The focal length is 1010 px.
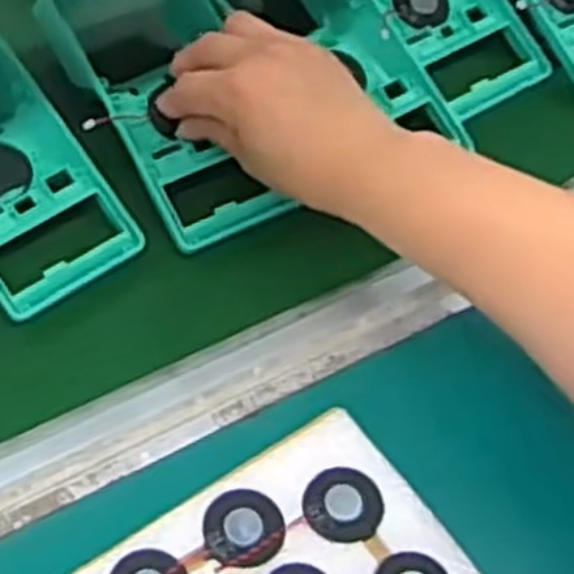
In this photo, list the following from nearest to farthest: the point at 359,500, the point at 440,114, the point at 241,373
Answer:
1. the point at 359,500
2. the point at 241,373
3. the point at 440,114

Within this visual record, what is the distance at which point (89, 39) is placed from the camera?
1.990 ft

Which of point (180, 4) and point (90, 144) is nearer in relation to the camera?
point (90, 144)

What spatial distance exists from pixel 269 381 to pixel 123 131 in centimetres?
15.7

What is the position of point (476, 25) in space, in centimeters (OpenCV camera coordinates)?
(11.1, -15.3, 61.5)

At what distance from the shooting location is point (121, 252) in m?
0.513

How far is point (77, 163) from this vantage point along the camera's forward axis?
0.525 meters

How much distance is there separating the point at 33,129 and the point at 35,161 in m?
0.020

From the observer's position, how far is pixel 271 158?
47.5 cm

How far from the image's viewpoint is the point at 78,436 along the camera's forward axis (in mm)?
457

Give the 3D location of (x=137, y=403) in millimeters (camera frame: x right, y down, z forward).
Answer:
(-70, 55, 466)

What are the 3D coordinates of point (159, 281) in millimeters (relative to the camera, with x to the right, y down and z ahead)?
(-66, -3, 519)

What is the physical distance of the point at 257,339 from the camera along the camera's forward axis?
490 millimetres

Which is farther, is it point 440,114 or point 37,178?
point 440,114

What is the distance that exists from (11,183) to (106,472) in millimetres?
166

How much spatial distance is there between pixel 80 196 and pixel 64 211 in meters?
0.012

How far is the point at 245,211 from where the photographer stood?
0.526 m

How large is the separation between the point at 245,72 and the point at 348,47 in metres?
0.144

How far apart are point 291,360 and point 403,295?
6.8 cm

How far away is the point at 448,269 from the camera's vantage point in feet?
1.475

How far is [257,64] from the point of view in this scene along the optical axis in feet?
1.549

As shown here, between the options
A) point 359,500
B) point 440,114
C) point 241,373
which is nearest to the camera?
point 359,500
